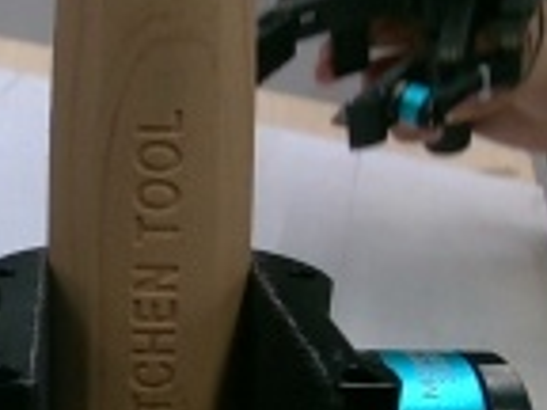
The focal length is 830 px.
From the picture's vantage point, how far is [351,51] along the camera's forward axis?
0.43 metres

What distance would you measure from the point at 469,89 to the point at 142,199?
29.6 centimetres

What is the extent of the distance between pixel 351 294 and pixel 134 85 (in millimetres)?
379

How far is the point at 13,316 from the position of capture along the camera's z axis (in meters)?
0.08

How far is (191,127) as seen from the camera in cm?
8.8

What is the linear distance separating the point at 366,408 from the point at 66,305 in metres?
0.03

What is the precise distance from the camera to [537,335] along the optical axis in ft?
1.51

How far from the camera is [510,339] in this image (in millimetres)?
454

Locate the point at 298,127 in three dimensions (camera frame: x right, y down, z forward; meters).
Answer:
(0.014, -0.056, 0.635)

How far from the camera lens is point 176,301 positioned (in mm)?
86

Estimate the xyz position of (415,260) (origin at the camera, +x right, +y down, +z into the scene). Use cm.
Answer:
(7.7, 3.3, 50.2)

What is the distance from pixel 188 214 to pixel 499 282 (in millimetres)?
434

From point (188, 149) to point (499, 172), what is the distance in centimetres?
55.8

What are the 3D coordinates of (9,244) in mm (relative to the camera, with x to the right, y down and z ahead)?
(-141, 20, 427)

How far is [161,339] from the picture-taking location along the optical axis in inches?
3.38

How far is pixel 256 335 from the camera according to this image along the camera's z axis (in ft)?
0.30

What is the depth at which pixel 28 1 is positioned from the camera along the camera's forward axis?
255.2cm
